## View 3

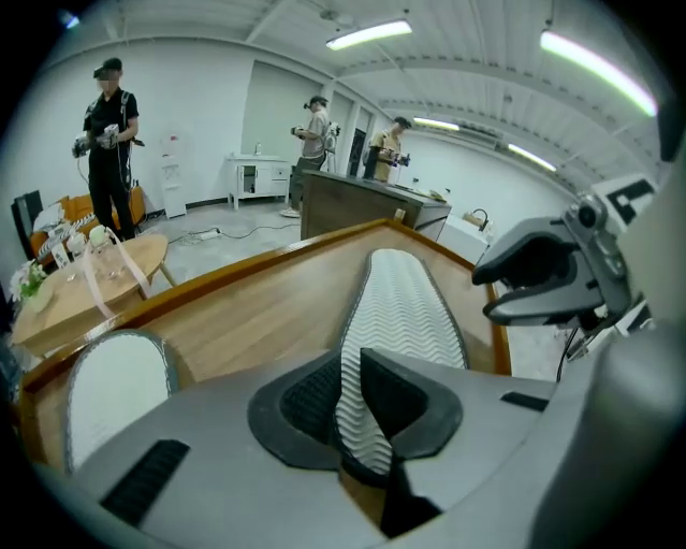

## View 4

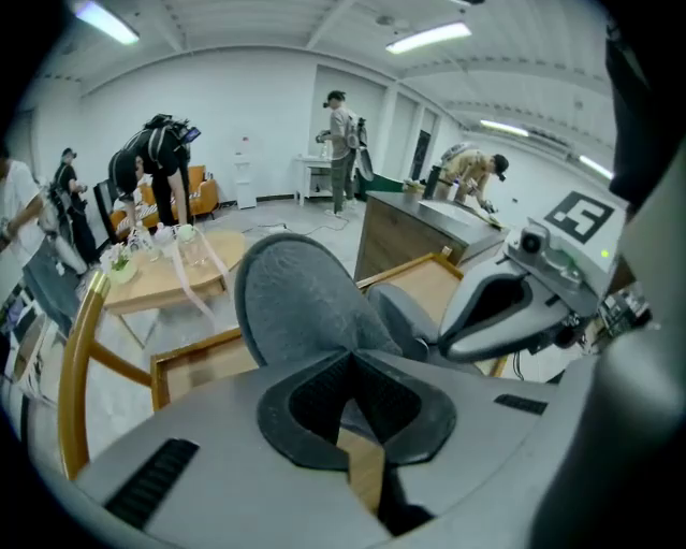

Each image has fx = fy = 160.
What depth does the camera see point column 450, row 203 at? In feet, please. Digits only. 2.7
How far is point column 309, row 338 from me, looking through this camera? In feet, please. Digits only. 0.3
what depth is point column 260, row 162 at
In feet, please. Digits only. 7.3
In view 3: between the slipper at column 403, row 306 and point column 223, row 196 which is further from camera point column 223, row 196
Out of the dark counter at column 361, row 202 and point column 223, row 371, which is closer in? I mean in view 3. point column 223, row 371
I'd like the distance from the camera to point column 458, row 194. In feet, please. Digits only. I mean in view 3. 12.3
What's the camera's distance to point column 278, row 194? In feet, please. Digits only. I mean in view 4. 8.9
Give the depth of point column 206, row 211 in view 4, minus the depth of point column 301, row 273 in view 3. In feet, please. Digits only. 5.5
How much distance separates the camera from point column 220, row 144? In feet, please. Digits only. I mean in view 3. 5.7
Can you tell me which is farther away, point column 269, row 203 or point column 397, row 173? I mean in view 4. point column 397, row 173
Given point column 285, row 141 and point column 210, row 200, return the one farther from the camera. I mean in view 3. point column 285, row 141
